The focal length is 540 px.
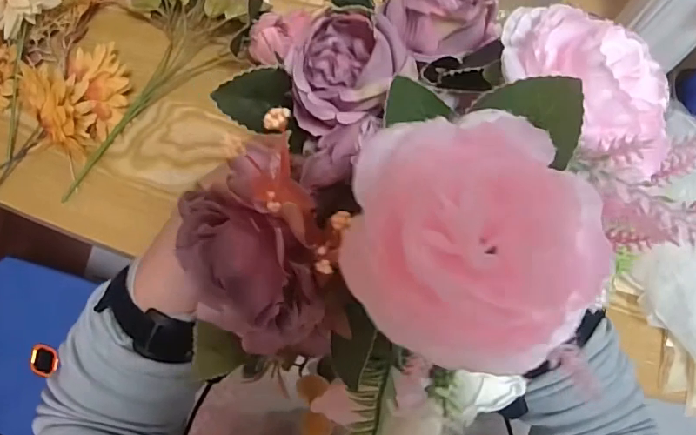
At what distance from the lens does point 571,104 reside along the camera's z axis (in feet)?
0.413

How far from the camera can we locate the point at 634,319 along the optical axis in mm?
461

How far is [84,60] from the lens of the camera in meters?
0.464

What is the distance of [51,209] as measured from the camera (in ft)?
1.460

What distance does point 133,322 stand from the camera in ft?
0.965

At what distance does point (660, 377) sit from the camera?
44.3 cm

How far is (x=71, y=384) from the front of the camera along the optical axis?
0.306m

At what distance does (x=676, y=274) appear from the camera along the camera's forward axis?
43.8 centimetres

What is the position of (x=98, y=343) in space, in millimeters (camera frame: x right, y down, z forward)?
(-153, 78, 296)

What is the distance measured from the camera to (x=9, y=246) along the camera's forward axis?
71.8cm
